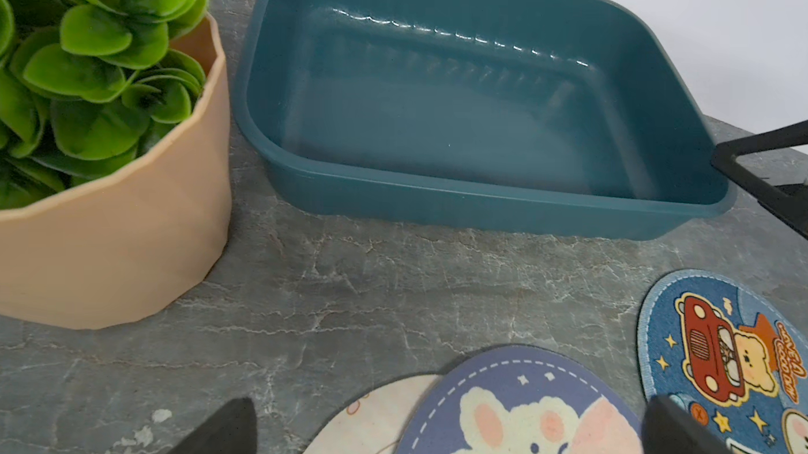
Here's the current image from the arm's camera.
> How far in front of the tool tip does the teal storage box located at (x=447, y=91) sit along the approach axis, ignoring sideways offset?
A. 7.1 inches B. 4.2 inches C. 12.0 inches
C. 12.0 inches
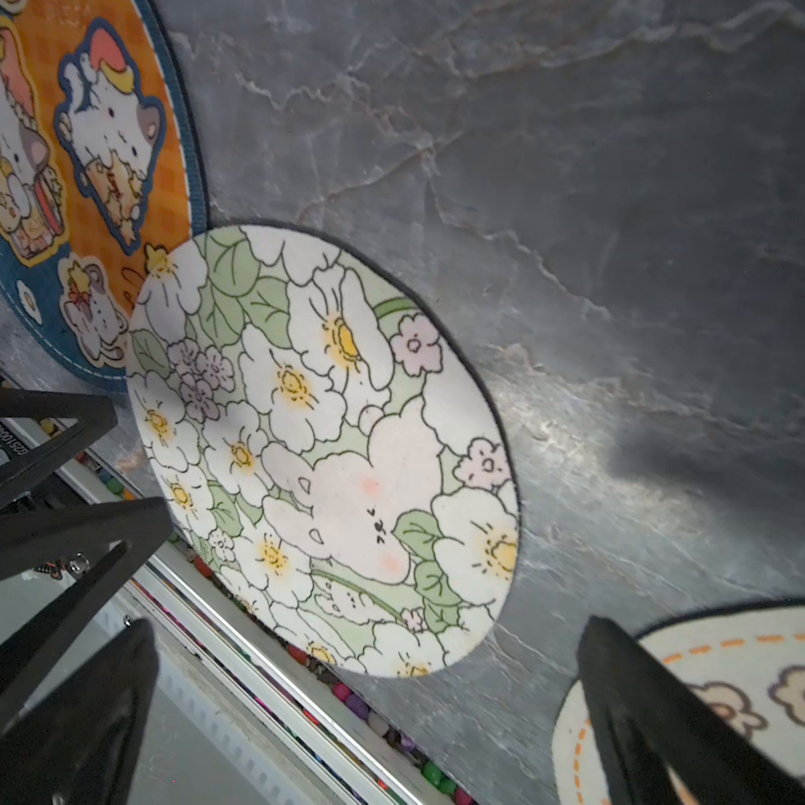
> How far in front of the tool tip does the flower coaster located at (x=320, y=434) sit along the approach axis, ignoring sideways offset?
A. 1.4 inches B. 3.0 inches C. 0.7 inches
B. 3.0 inches
